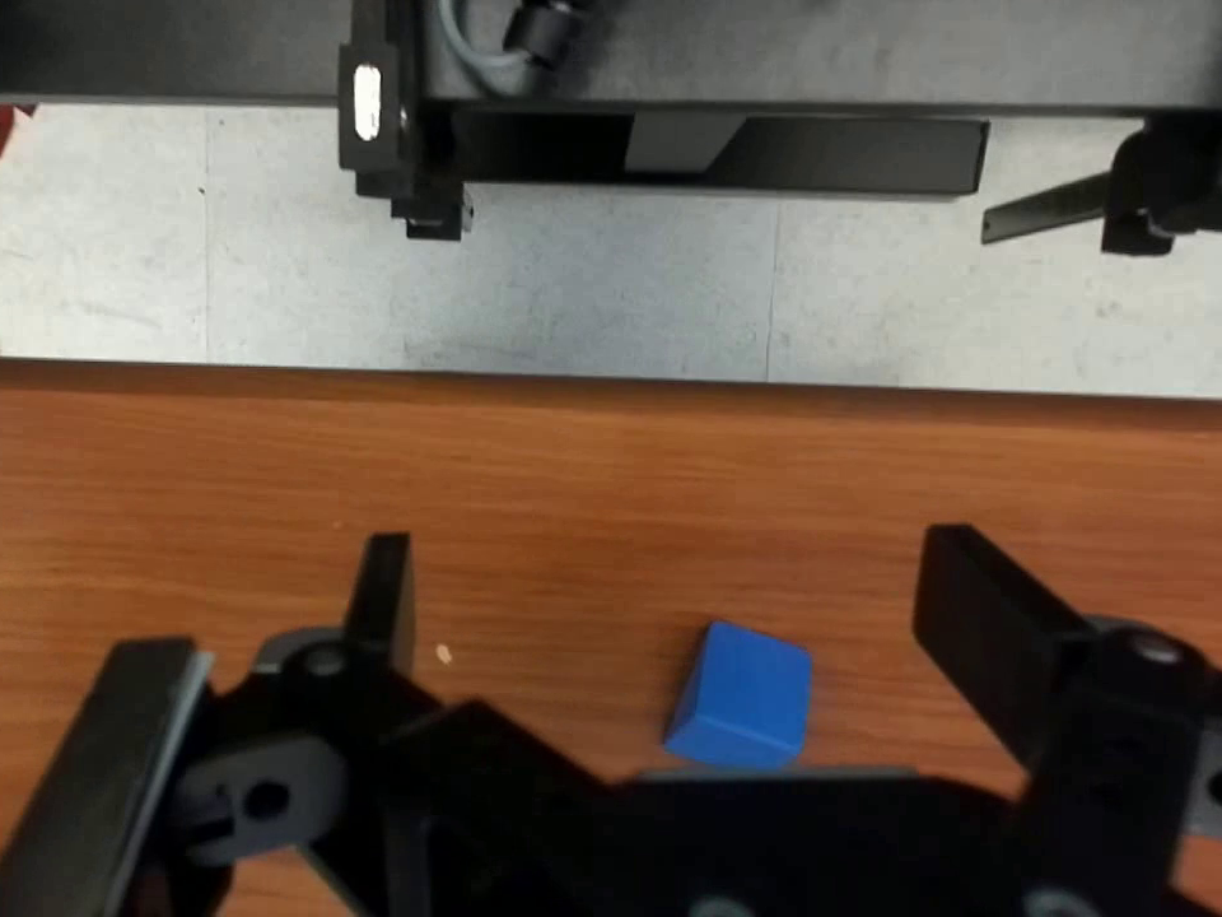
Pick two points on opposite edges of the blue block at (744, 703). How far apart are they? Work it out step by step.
True size ≈ 3.3 cm
Opposite edges: (685, 683), (806, 724)
Size in pixels = sqrt((806 - 685)^2 + (724 - 683)^2) = 128 px
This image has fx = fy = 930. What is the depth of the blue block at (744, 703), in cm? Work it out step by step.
Distance from the camera = focal length * true size / size in pixels = 930 * 3.3 / 128 = 24.0 cm
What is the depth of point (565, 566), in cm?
26.6
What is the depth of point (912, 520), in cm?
25.6
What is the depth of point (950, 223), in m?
0.972
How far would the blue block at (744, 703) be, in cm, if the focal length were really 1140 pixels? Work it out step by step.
Distance from the camera = focal length * true size / size in pixels = 1140 * 3.3 / 128 = 29.4 cm
